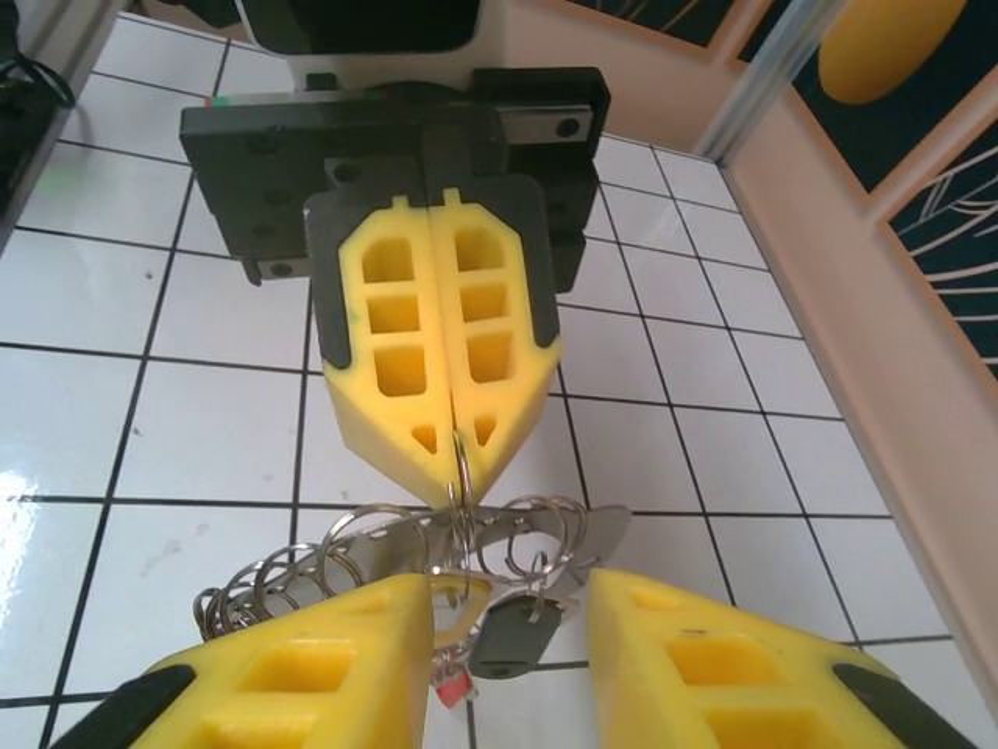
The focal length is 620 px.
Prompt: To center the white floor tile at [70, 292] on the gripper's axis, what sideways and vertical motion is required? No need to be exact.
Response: 11 inches to the left; 2 inches down

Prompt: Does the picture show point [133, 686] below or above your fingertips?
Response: below

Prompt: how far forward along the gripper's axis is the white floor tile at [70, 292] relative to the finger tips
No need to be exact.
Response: ~13 inches

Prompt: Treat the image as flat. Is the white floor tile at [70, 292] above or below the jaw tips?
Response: above

